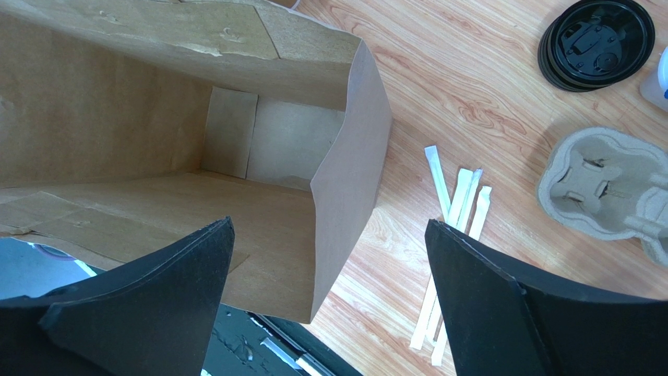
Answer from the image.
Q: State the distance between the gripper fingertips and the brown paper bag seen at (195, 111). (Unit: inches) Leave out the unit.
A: 14.2
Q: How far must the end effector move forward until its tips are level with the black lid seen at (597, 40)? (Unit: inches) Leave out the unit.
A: 10.1
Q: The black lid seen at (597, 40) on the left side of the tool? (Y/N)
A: N
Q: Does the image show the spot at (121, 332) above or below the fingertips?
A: below
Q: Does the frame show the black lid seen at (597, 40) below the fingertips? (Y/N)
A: N
